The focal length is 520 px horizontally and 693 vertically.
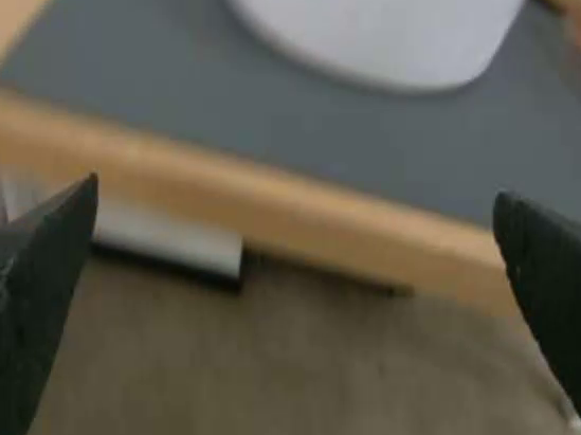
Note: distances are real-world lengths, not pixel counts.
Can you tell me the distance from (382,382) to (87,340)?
0.635m

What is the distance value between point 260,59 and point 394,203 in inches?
4.20

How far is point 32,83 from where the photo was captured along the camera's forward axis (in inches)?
9.95

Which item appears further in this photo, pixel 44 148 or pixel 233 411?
pixel 233 411

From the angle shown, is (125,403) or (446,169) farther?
(125,403)

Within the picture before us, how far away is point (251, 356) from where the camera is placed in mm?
1111

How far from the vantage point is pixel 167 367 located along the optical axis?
1.050m

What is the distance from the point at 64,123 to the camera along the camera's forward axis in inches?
9.94

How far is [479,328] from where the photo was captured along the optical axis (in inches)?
52.40

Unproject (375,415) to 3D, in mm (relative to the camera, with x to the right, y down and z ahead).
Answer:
(177, 312, 1106)

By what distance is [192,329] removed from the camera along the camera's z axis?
1114 mm

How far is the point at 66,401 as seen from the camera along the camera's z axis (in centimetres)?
96.3

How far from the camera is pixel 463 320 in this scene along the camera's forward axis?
4.382 ft

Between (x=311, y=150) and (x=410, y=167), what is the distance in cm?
5.1

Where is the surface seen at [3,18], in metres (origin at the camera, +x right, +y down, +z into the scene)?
(-0.167, -0.087, 0.289)

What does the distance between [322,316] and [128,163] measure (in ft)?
3.292

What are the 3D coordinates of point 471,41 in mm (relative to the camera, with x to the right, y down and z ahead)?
(104, -76, 307)

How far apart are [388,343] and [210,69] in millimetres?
1011

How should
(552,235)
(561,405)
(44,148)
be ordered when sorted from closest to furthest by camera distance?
(552,235)
(44,148)
(561,405)

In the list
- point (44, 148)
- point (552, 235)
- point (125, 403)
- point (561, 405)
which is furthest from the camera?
point (561, 405)

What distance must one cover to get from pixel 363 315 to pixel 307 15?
100.3 centimetres

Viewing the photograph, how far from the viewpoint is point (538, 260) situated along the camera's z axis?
11.2 centimetres
